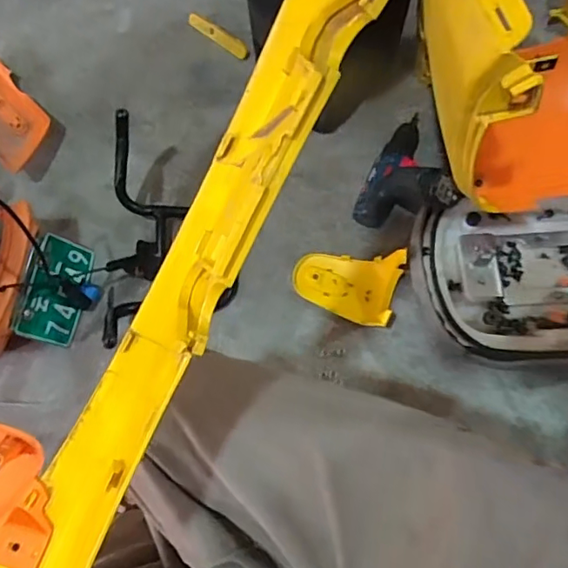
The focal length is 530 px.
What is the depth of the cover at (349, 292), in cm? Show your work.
Opposite edges: (292, 273), (404, 273)
Actual span ~ 16.5 cm
Span in pixels = 404 - 292 = 112 px
Depth = focal length * actual span / span in pixels = 530 * 16.5 / 112 = 78.1 cm
